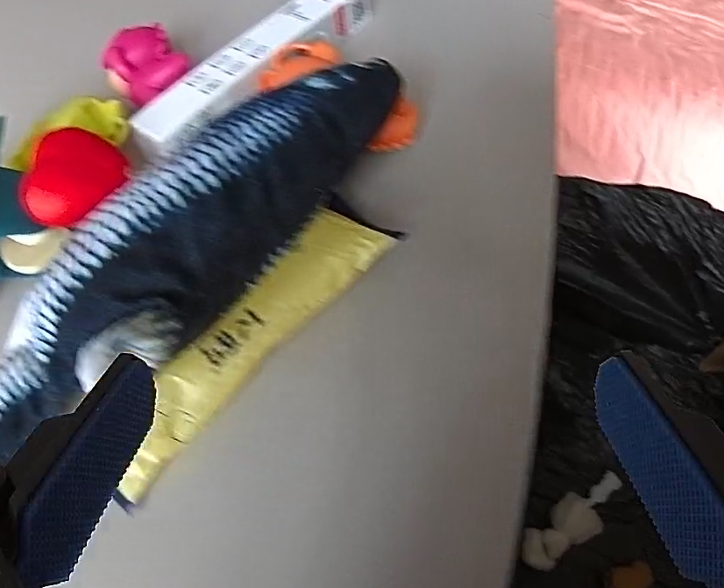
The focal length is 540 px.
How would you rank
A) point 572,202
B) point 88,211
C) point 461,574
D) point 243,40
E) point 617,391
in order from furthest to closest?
1. point 572,202
2. point 243,40
3. point 88,211
4. point 461,574
5. point 617,391

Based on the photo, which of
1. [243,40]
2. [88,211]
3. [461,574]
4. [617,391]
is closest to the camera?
[617,391]

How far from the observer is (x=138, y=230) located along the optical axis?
15.9 cm

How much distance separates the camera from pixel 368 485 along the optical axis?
0.178 m

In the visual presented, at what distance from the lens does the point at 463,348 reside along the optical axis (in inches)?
7.98

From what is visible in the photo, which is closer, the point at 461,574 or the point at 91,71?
the point at 461,574

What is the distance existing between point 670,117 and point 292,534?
79.6 cm

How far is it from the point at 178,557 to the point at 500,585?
0.109 meters

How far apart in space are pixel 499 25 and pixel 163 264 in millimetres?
261

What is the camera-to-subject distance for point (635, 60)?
72.1 centimetres

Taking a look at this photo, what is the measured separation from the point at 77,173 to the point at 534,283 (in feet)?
0.630

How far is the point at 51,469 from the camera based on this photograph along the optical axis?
7.2 centimetres

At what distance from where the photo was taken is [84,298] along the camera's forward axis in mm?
154

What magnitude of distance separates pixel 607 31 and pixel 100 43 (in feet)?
2.576

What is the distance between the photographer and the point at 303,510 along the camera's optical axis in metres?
0.175

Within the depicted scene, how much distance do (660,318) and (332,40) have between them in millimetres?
361

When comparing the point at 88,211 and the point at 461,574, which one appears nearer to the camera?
the point at 461,574

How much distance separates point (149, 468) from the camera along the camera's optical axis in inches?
6.66

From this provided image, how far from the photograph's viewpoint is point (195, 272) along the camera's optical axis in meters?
0.166

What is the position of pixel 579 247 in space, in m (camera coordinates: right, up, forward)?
(0.164, 0.032, 0.384)

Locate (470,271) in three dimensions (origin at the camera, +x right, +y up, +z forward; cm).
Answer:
(4.4, 0.9, 21.9)

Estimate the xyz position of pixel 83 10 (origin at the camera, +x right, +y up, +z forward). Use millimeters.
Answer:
(-221, 212, 336)
